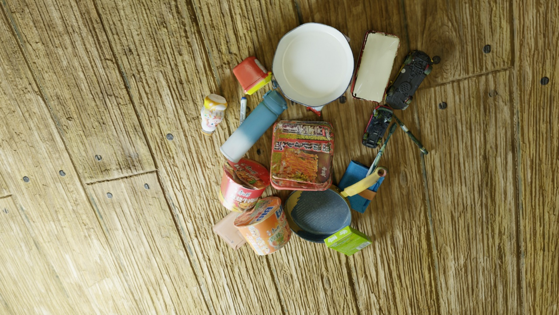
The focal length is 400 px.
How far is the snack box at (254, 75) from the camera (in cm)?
102.6
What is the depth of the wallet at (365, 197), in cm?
114.4
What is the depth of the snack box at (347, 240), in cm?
116.4
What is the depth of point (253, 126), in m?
1.04
